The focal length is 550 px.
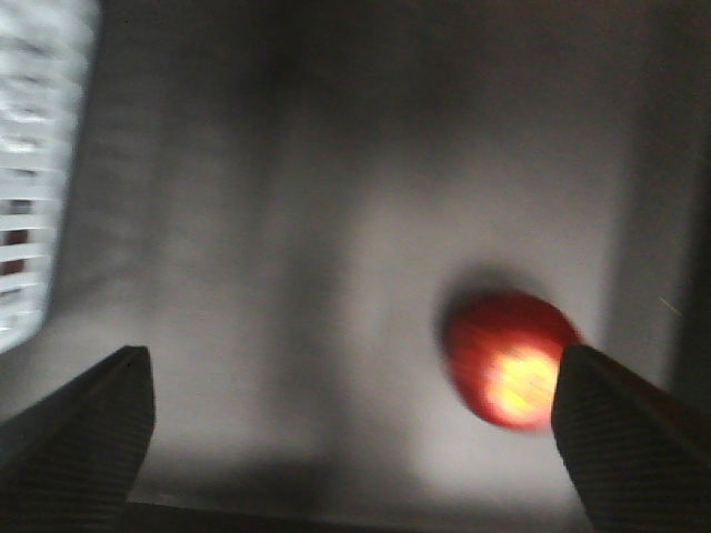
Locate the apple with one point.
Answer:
(511, 362)

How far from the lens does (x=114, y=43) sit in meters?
0.344

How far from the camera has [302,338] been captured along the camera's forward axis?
0.350 m

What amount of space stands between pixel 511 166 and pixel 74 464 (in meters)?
0.302

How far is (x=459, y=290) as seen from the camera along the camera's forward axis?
13.67 inches

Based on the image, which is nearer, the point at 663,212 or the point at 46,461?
the point at 46,461

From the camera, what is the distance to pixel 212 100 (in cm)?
34.4

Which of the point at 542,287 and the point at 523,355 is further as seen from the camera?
the point at 542,287

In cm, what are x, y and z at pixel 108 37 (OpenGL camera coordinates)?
(-15.3, 13.2, -34.3)

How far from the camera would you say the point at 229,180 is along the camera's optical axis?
346mm

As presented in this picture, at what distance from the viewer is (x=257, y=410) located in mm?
353

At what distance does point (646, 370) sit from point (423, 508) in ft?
0.539

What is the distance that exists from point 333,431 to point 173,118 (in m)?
0.222

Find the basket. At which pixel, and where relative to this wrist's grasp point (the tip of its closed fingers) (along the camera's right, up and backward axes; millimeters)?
(34, 166), offset (-164, 73, -163)

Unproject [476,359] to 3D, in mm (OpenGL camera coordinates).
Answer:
(62, -57, -287)

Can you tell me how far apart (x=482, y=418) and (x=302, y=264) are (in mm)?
140

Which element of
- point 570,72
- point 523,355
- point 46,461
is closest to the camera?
point 46,461

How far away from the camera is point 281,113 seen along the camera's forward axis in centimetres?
34.3

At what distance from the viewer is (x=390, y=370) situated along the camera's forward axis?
350 mm
